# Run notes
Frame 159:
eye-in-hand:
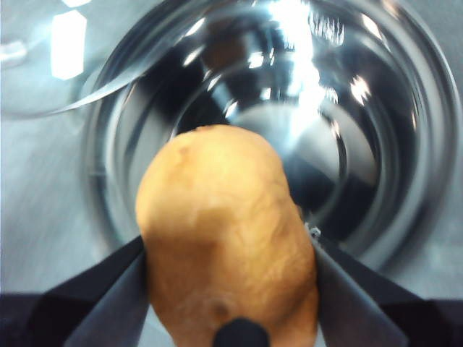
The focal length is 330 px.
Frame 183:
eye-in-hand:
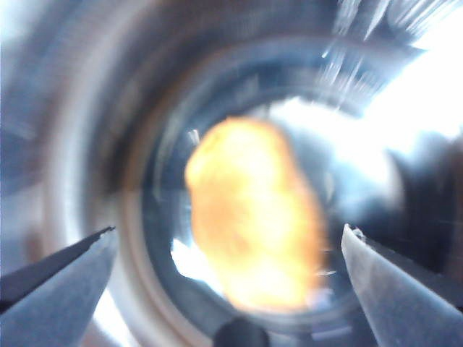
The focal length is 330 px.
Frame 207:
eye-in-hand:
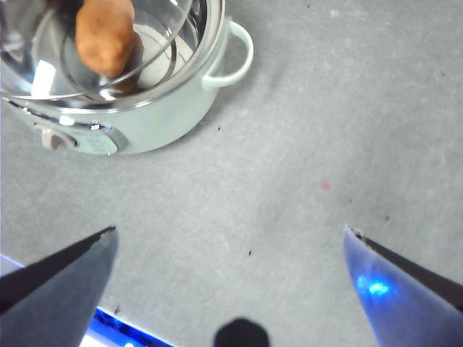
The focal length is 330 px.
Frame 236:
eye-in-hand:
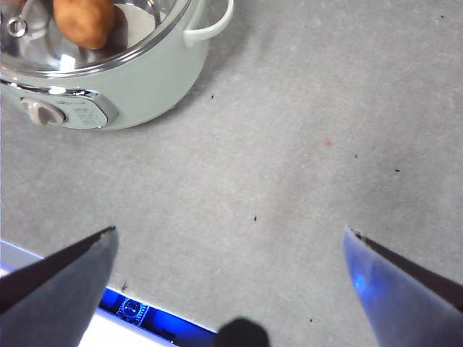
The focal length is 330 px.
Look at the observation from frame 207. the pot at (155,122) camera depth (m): 0.329
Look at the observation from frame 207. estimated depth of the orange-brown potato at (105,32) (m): 0.327
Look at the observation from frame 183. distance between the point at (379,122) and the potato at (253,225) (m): 0.092
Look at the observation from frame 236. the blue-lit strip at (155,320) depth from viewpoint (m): 0.053
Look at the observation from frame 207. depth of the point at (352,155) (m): 0.448
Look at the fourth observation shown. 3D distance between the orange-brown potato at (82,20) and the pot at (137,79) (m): 0.085
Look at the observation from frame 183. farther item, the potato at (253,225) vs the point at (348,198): point at (348,198)
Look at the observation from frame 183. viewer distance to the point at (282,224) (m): 0.151
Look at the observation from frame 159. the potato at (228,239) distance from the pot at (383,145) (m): 0.207
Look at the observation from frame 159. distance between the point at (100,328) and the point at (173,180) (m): 0.042
